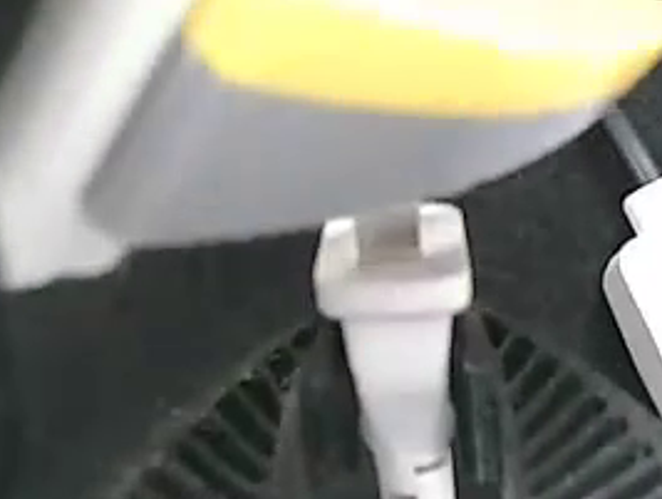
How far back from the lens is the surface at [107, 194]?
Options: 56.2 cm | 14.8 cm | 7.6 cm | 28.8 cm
7.6 cm
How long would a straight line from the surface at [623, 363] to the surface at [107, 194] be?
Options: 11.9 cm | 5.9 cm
11.9 cm
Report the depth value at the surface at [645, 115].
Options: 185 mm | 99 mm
185 mm
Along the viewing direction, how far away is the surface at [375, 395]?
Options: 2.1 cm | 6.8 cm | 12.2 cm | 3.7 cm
12.2 cm
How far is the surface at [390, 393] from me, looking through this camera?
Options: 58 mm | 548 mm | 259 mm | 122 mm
122 mm
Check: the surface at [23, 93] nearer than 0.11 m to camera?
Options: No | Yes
Yes
